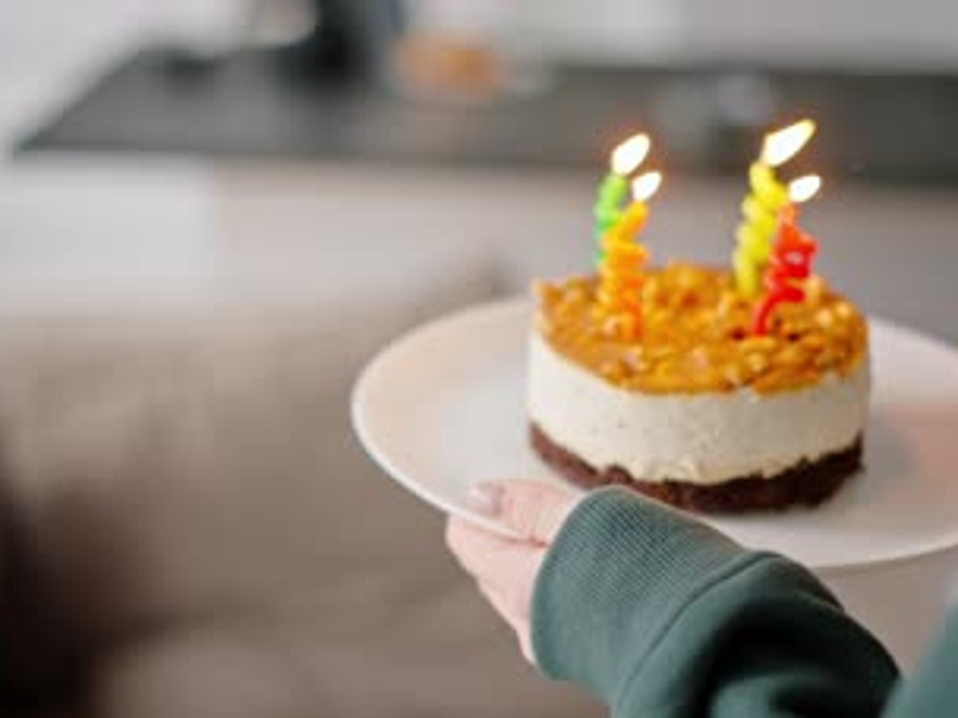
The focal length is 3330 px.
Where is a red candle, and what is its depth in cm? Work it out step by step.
Location: (786, 269)
Opposite edges: (764, 332), (795, 206)
Size in the image = √((795 - 764)² + (332 - 206)²) = 130 px
Actual size ≈ 4.9 cm
Depth = focal length × actual size / size in the image = 3330 × 4.9 / 130 = 125.5 cm
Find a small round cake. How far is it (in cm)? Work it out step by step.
Location: (698, 388)
Opposite edges: (530, 370), (865, 410)
Size in the image = √((865 - 530)² + (410 - 370)²) = 337 px
Actual size ≈ 12.8 cm
Depth = focal length × actual size / size in the image = 3330 × 12.8 / 337 = 126.5 cm
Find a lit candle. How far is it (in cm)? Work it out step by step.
Location: (764, 203)
Opposite edges: (738, 291), (789, 127)
Size in the image = √((789 - 738)² + (291 - 127)²) = 172 px
Actual size ≈ 6.4 cm
Depth = focal length × actual size / size in the image = 3330 × 6.4 / 172 = 123.9 cm
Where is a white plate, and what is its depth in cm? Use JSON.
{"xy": [877, 518], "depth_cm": 123.7}
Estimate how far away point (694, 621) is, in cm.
109.3
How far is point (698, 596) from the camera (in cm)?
109.7
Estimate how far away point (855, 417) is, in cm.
127.4
